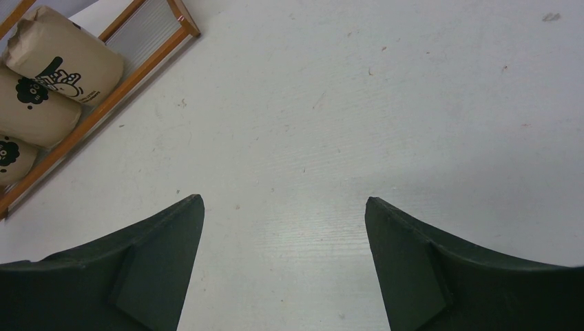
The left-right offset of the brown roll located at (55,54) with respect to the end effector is 0.308 m left.
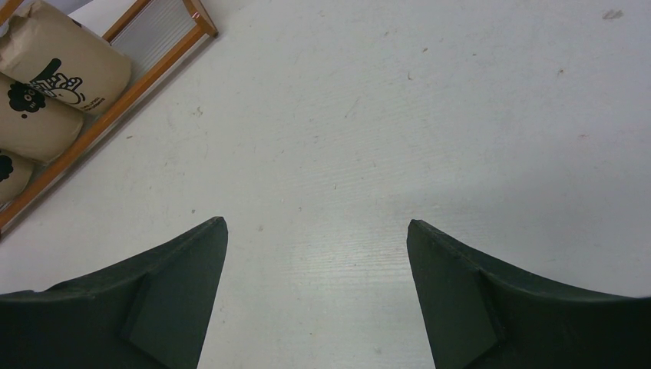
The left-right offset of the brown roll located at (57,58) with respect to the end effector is 0.310 m left.
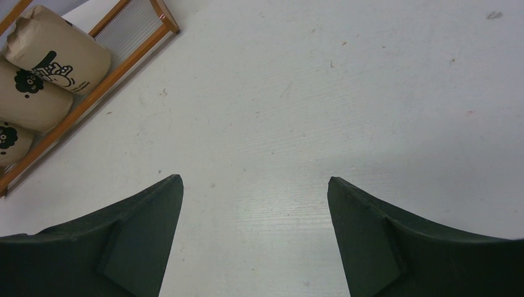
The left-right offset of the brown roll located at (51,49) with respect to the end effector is 0.307 m left.
